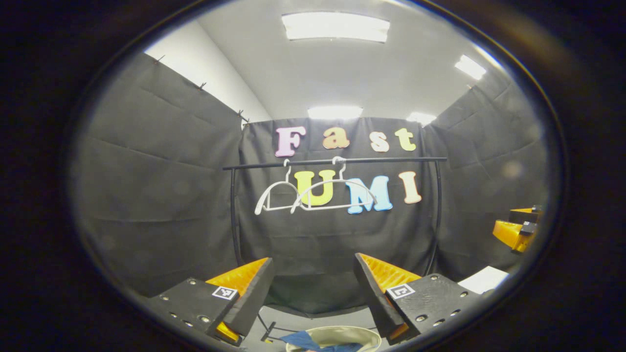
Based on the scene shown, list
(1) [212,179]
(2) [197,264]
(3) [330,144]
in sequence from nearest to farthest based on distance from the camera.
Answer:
(2) [197,264] → (1) [212,179] → (3) [330,144]

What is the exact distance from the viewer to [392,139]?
113.5 cm

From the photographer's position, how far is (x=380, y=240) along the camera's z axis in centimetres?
94.7

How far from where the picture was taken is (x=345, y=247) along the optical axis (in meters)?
0.982

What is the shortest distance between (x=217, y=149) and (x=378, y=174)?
4.306ft

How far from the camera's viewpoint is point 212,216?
0.982m

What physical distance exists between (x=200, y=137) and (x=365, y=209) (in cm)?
137.2

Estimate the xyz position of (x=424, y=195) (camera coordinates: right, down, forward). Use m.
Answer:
(0.839, 0.156, 0.949)

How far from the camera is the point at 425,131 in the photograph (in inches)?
42.06

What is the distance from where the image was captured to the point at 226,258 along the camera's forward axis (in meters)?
0.973

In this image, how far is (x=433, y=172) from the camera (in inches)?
36.87

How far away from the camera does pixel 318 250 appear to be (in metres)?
1.003

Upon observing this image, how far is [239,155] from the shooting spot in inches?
53.12

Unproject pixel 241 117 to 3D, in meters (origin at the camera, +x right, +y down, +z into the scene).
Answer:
(-0.803, -0.771, 1.528)

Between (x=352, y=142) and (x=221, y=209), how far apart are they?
1.229 m

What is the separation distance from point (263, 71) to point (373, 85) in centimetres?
176.5

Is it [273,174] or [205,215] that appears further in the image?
[273,174]

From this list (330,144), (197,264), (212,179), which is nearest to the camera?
(197,264)

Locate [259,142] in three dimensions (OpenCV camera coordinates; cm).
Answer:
(-47.5, -36.5, 133.4)

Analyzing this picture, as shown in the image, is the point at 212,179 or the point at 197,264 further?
the point at 212,179

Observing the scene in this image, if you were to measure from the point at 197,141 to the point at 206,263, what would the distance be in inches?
40.79

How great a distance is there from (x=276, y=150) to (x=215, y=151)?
0.535 metres
